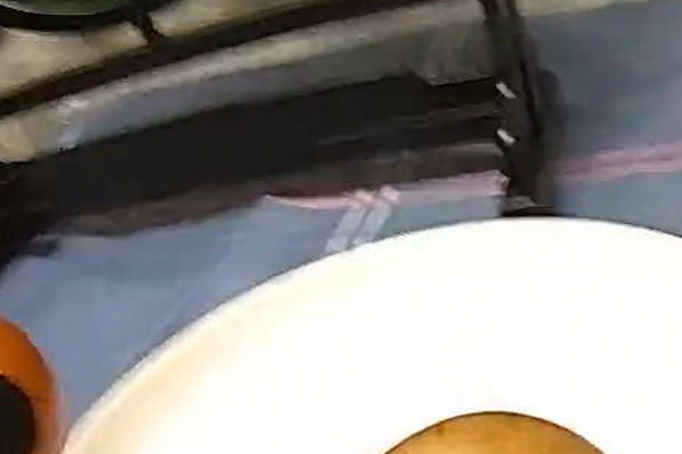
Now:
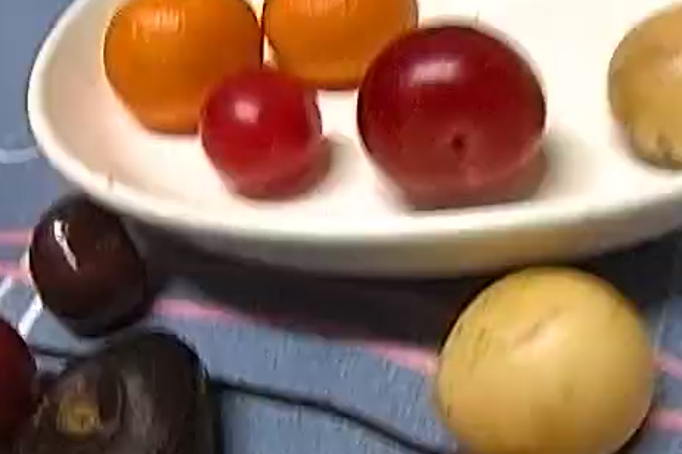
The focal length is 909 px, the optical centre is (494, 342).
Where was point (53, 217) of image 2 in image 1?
out of view
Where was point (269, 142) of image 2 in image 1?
out of view
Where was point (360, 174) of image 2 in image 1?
out of view
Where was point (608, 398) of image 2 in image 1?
out of view
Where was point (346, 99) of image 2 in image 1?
out of view
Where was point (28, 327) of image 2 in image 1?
out of view
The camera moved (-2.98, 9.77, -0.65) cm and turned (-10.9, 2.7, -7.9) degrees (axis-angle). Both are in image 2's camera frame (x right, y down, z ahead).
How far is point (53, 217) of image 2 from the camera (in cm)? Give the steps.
In image 1: out of view, so can't triangulate
Depth: about 19.5 cm
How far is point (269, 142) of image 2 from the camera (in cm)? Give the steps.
In image 1: out of view, so can't triangulate
Depth: about 20.3 cm
